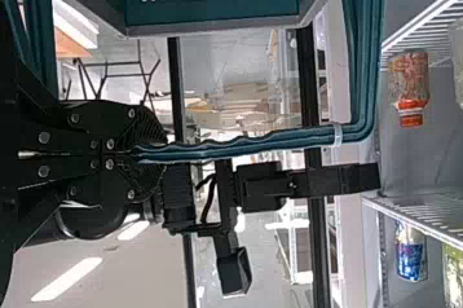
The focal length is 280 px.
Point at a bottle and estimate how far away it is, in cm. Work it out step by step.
Pixel: (408, 65)
Opposite edges: (407, 51), (411, 127)
Apparent size = √((411 − 407)² + (127 − 51)²) = 76 px
Actual size ≈ 13.0 cm
Depth = focal length × actual size / apparent size = 280 × 13.0 / 76 = 47.9 cm
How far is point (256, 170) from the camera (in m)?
0.309
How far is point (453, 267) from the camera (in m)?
0.385
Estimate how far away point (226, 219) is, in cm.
33.0
